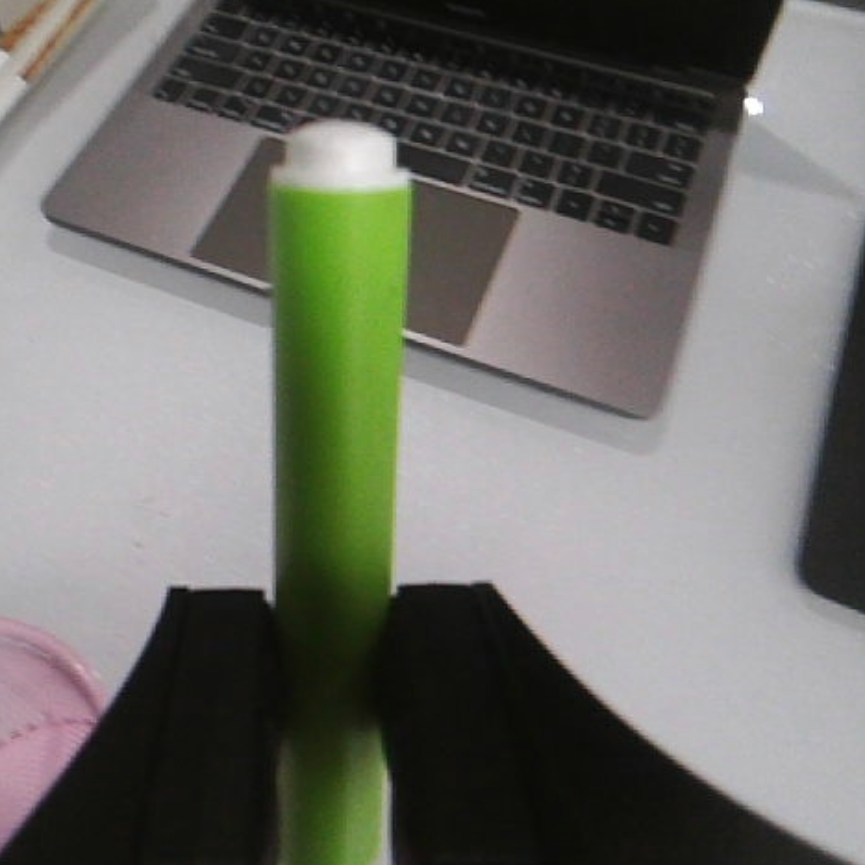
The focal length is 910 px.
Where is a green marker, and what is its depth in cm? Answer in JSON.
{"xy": [341, 195], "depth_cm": 8.6}
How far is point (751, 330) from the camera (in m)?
0.406
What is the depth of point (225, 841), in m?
0.073
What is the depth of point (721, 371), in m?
0.396
